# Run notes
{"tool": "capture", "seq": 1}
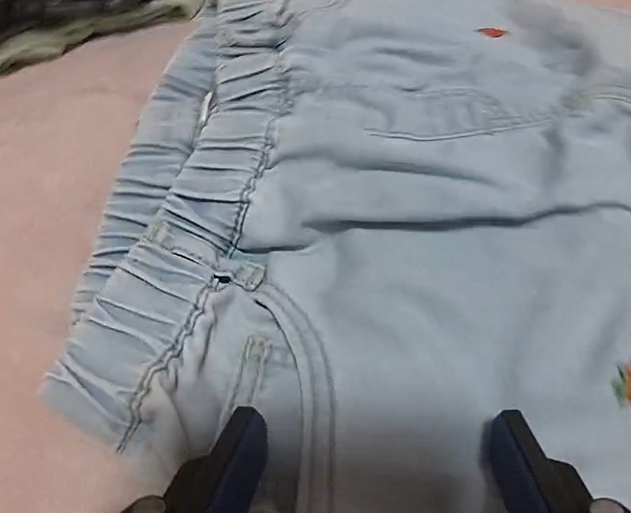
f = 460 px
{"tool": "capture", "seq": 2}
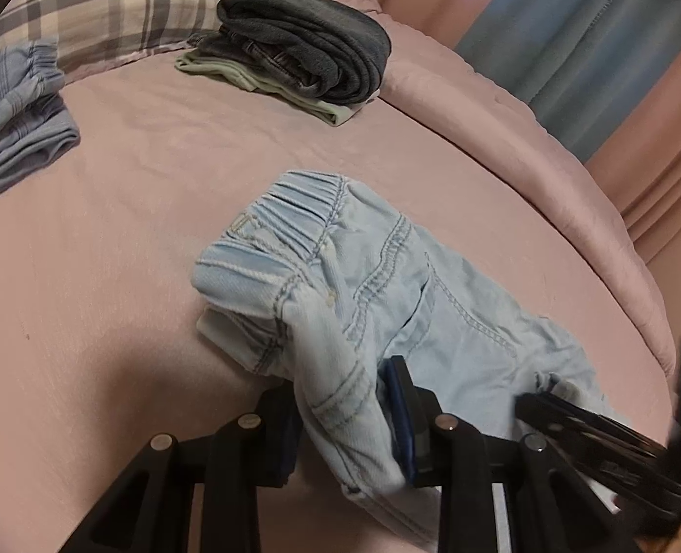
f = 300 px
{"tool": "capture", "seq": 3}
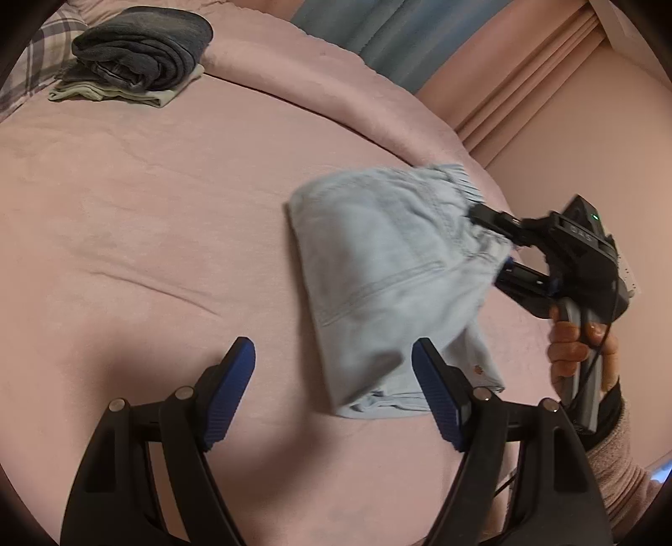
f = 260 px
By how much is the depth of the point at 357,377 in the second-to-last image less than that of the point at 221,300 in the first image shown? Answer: 0.040 meters
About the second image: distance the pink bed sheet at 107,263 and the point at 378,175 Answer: 0.234 meters
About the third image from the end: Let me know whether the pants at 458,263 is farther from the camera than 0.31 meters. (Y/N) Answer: N
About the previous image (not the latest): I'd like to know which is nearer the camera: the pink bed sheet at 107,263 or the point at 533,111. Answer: The pink bed sheet at 107,263
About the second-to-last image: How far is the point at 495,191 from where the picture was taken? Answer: 0.405 meters
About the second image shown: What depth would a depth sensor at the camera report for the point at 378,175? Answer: 0.270 meters
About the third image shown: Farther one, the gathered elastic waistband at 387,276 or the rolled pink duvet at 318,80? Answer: The rolled pink duvet
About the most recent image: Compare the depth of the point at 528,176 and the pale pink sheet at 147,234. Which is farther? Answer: The point at 528,176
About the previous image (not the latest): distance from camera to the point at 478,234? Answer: 0.293 meters
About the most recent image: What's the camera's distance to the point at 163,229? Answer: 0.163 meters
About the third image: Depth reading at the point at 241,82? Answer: 0.370 meters
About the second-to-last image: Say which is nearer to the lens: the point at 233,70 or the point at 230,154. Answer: The point at 230,154
